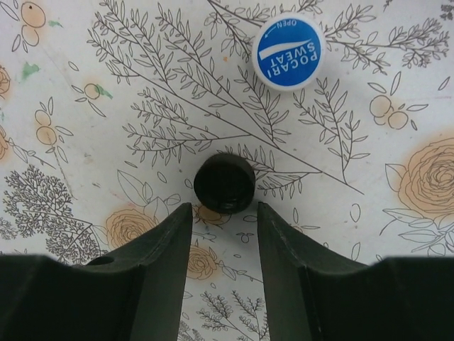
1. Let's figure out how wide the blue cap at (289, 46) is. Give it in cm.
That'd be about 3 centimetres.
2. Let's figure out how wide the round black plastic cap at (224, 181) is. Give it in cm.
That'd be about 3 centimetres.
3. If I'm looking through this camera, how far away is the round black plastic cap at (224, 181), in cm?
I'd estimate 14 centimetres.
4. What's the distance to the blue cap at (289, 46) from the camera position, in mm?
Depth: 108 millimetres.
